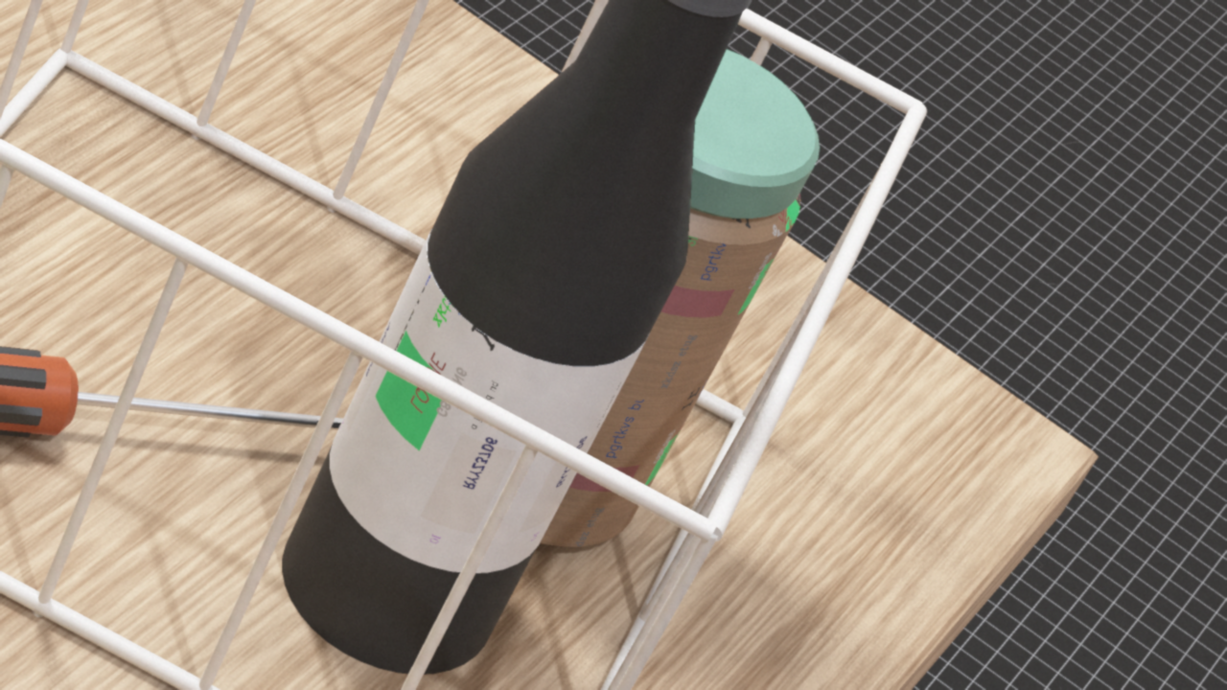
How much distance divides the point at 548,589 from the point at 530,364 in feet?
0.430

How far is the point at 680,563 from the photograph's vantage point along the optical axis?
2.972ft

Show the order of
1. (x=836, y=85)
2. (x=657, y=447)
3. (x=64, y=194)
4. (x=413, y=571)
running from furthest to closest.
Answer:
(x=836, y=85)
(x=657, y=447)
(x=413, y=571)
(x=64, y=194)

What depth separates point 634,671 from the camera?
2.821 feet

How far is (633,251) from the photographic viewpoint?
0.860 m

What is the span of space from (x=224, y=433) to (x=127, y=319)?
4.7 centimetres

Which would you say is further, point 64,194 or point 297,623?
point 297,623

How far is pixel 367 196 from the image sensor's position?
108.6cm

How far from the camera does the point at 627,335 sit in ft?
2.880

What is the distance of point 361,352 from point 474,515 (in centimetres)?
8.8

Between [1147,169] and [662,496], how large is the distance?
1791 mm

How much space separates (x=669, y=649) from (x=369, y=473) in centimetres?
12.1

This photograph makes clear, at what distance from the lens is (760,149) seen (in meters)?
0.926

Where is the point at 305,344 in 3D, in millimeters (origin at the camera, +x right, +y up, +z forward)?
(-88, 0, 1026)

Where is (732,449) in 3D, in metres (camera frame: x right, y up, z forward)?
(0.033, -0.029, 1.011)

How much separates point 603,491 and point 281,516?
13.9 cm

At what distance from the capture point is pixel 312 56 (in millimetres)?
1127

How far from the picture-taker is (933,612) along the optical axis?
3.427 feet

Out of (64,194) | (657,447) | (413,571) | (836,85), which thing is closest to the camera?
(64,194)

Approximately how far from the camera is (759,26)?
995 millimetres

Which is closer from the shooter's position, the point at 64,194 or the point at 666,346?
the point at 64,194

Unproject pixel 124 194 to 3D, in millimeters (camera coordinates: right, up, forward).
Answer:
(-142, 44, 1044)
